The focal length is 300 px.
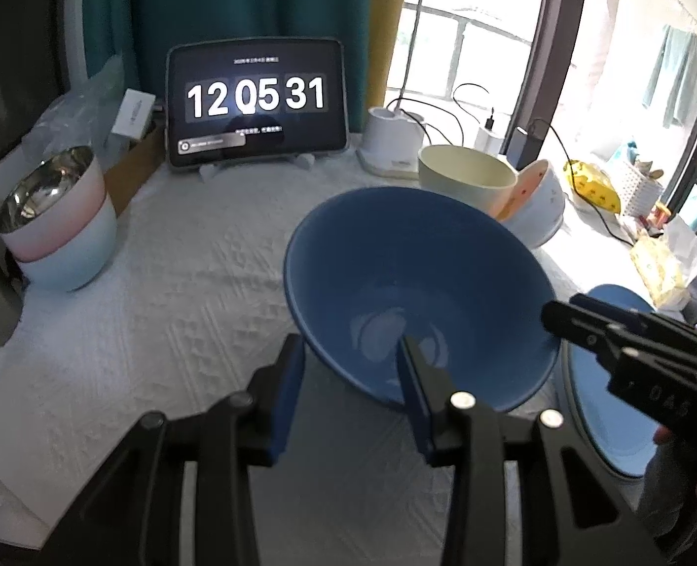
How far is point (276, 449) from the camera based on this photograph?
73mm

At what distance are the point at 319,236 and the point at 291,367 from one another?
0.097m

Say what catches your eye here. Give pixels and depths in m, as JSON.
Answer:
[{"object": "tablet clock", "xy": [256, 103], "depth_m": 0.333}, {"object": "large dark blue bowl", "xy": [419, 285], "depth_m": 0.219}]

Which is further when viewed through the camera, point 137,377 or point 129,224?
point 129,224

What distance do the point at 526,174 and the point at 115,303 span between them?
474 mm

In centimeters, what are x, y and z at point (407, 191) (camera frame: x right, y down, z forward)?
(4.3, -6.6, 20.8)

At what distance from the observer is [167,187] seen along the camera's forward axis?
1.052ft

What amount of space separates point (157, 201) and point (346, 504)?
14.04 inches

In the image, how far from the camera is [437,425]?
73 mm

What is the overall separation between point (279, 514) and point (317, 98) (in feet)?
1.469

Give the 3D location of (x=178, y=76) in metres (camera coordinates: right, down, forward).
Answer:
(-0.222, -0.266, 0.278)

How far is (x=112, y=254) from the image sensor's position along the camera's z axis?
239 millimetres

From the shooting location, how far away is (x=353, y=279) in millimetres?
200

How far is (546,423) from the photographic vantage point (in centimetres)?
6.4

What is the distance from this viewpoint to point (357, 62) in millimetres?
354

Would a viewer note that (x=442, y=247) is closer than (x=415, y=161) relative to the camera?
Yes

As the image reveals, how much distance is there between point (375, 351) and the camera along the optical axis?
18.5 centimetres

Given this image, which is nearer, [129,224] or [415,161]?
[129,224]
